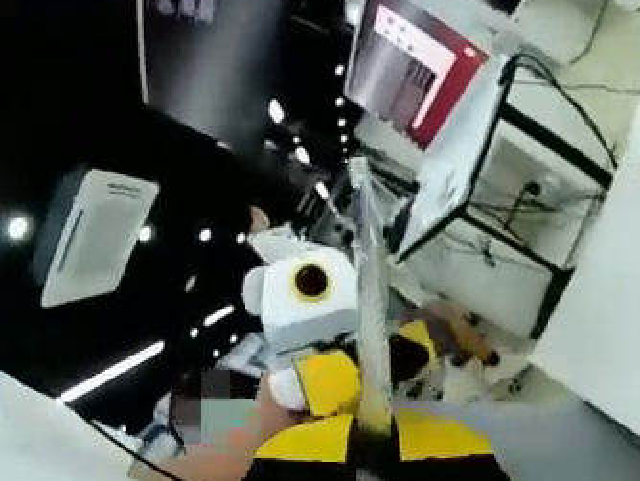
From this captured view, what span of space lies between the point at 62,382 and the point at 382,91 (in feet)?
13.31

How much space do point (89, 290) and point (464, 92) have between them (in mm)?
2869

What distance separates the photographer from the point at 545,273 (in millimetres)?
1684

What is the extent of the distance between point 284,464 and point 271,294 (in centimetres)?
19.4

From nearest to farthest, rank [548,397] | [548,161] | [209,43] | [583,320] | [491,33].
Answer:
[583,320], [209,43], [548,397], [548,161], [491,33]

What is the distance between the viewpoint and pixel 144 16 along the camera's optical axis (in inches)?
27.26

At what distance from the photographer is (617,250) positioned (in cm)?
33.7

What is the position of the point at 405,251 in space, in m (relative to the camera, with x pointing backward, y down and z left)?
(-0.654, 0.019, -0.139)

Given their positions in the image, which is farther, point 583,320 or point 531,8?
point 531,8

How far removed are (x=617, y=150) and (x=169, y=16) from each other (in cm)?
213.7

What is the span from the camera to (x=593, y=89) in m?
2.37

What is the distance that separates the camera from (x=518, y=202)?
2.15 metres

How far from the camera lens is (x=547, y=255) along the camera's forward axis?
1936 mm

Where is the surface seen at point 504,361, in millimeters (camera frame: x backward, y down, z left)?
(-1862, 627, -935)

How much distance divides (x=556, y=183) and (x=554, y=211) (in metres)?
0.25

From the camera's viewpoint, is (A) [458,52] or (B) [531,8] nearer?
(A) [458,52]

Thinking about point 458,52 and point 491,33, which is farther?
point 491,33

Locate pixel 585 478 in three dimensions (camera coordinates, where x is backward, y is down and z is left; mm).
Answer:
(-216, 181, -191)

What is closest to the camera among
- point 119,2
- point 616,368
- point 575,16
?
point 616,368

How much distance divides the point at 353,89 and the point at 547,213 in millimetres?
1842

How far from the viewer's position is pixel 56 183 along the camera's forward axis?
229.5 centimetres

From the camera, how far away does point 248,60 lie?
70.0cm

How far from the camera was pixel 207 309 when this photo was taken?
17.168 ft
